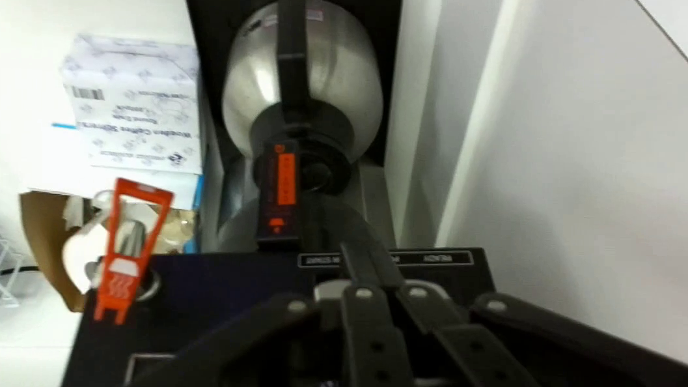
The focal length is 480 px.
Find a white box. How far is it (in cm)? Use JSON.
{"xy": [131, 77], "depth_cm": 50.6}
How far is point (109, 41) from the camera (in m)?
0.54
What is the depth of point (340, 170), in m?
0.44
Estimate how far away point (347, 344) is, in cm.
9.9
